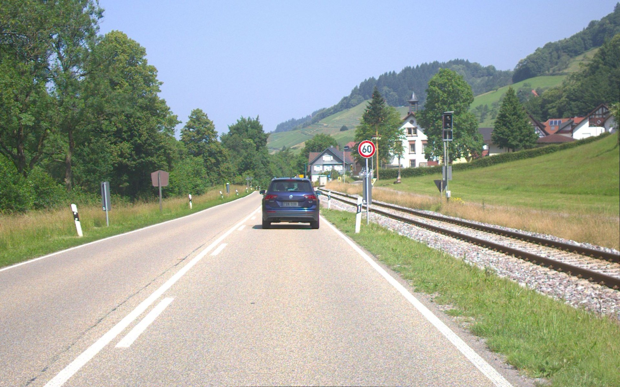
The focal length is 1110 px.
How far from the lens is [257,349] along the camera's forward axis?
10161 mm

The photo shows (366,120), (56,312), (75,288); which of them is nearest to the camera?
(56,312)

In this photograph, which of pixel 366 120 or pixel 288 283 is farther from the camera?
pixel 366 120

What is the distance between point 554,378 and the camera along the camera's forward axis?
27.7ft

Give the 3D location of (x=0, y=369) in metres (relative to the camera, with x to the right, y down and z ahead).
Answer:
(-2.54, 1.48, 9.14)

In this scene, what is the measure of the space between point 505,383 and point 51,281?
10.8m

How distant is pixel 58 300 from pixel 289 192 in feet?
63.0

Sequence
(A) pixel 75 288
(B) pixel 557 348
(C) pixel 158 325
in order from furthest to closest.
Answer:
(A) pixel 75 288 → (C) pixel 158 325 → (B) pixel 557 348

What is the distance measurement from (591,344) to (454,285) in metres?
6.31

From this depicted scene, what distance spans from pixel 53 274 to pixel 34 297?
173 inches

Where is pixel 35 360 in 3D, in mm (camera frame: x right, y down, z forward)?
(-2348, 1461, 9538)

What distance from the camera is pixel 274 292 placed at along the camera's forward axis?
1543cm

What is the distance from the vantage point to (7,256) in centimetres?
2386

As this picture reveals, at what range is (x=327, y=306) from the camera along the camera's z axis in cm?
1384

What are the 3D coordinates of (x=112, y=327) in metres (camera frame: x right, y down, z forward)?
(-2.08, 1.45, 11.76)

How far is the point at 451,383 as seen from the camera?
8506 millimetres

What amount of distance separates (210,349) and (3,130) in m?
62.2

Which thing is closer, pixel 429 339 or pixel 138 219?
pixel 429 339

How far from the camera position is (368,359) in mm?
9698

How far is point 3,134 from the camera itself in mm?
69364

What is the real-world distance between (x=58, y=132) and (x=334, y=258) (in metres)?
59.3

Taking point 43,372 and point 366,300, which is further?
point 366,300

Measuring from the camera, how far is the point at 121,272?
1941 cm
